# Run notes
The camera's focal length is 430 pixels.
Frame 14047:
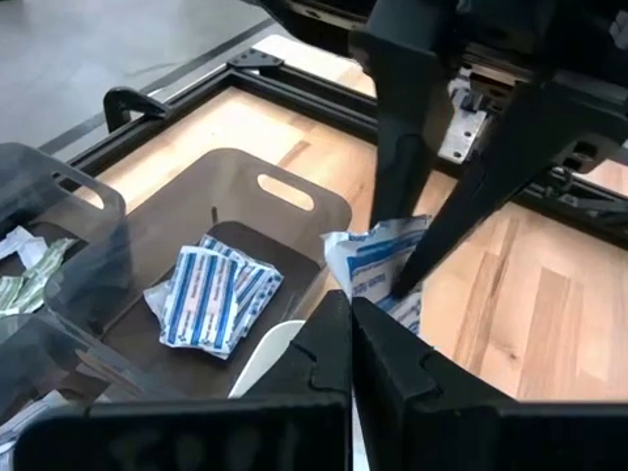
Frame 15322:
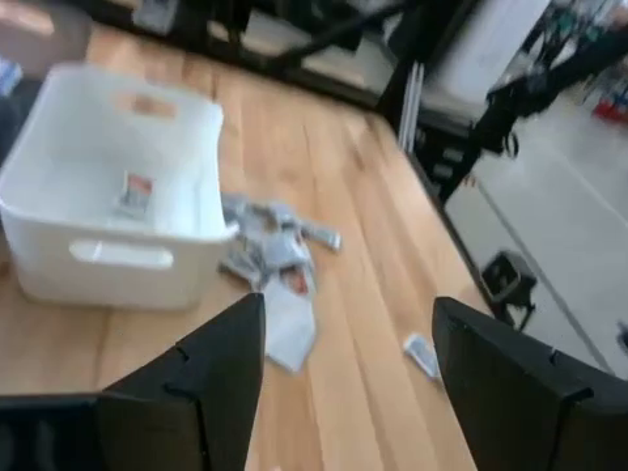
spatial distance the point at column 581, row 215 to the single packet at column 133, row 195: 3.00 m
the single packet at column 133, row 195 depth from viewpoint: 0.32 m
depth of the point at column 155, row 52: 0.49 m
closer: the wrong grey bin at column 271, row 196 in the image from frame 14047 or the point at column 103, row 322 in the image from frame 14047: The point at column 103, row 322 in the image from frame 14047
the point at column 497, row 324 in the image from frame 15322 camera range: 0.09 m
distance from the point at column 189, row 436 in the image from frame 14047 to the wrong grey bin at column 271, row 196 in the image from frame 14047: 0.34 m
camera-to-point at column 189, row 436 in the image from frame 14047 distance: 0.04 m
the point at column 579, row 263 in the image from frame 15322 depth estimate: 2.25 m
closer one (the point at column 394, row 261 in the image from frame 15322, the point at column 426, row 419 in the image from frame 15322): The point at column 426, row 419 in the image from frame 15322
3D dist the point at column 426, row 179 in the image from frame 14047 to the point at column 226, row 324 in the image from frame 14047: 0.22 m
